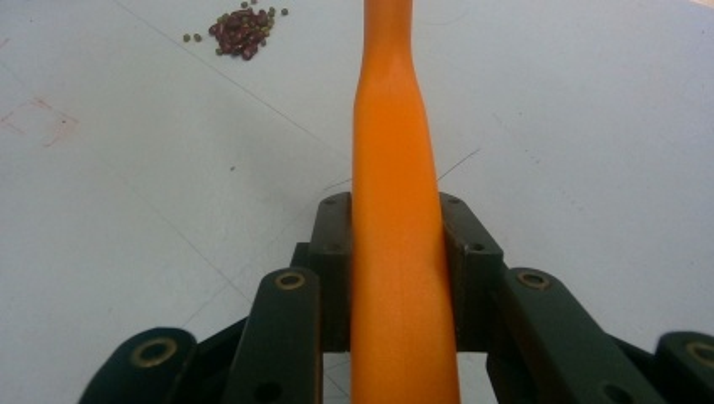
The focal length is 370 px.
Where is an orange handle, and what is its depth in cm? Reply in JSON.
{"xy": [403, 342], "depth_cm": 7.4}
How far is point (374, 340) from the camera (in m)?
0.075
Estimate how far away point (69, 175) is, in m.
0.207
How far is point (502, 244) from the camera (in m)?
0.186
